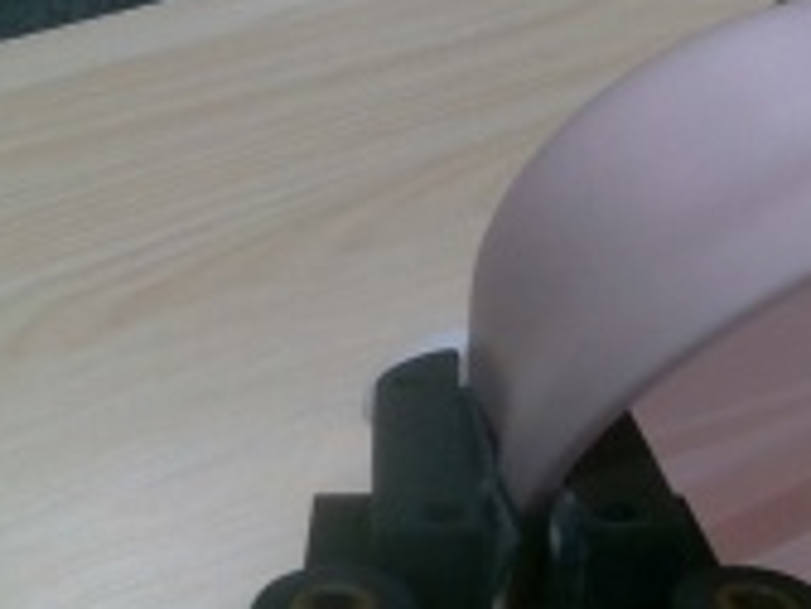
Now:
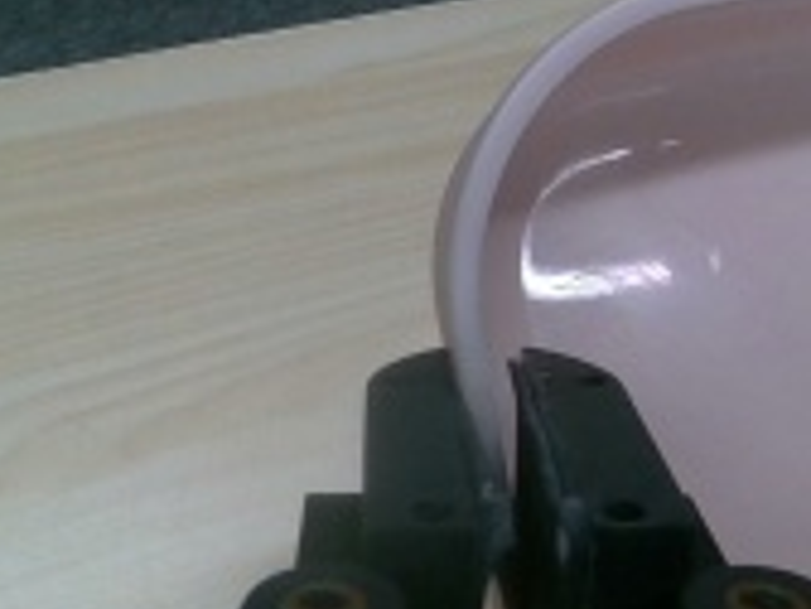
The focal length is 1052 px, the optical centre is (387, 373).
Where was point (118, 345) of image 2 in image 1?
[106, 241]
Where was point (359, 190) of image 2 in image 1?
[291, 109]
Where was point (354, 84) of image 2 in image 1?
[282, 26]
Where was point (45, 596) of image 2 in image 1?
[63, 432]
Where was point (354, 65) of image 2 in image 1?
[281, 11]
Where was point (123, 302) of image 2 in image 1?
[108, 207]
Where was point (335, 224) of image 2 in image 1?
[273, 136]
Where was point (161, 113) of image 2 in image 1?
[129, 60]
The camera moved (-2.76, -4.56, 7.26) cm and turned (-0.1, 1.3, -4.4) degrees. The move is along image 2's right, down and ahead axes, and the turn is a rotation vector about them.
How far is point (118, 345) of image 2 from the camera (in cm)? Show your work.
In image 1: (106, 241)
Lens distortion: small
Corrected for the turn = (106, 241) rotated by (0.1, -1.3, 4.4) degrees = (91, 216)
Parallax in y = 216 - 345 = -129 px
Pixels from centre = 216 - 373 = -157 px
Depth = (focal length · move down - pixels from centre · move ahead) / parallax = (1052 · (-4.56) - (-157) · 7.26) / (-129) = (-4797.12 - (-1139.82)) / (-129) = -3657.3 / (-129) = 28.4 cm
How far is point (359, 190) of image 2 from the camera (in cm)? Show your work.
In image 1: (291, 109)
Lens distortion: small
Corrected for the turn = (291, 109) rotated by (0.1, -1.3, 4.4) degrees = (288, 99)
Parallax in y = 99 - 190 = -91 px
Pixels from centre = 99 - 373 = -274 px
Depth = (focal length · move down - pixels from centre · move ahead) / parallax = (1052 · (-4.56) - (-274) · 7.26) / (-91) = (-4797.12 - (-1989.24)) / (-91) = -2807.88 / (-91) = 30.9 cm
